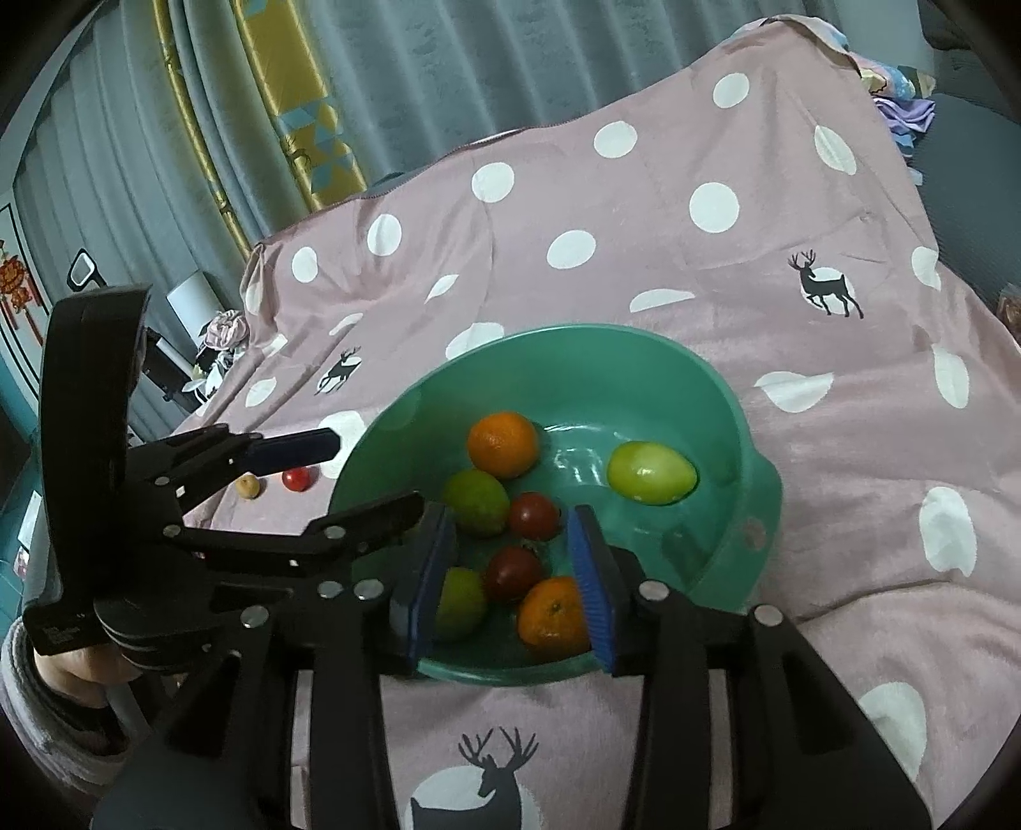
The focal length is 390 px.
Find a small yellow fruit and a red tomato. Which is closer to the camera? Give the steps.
Small yellow fruit: pixel (253, 485), depth ≈ 34.4 cm
Red tomato: pixel (533, 517), depth ≈ 21.0 cm
Comparison: 21.0 < 34.4
Answer: red tomato
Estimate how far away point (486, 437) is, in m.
0.246
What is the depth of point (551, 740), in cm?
13.2
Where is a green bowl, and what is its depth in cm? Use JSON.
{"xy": [597, 387], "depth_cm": 24.6}
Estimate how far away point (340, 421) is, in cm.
34.4
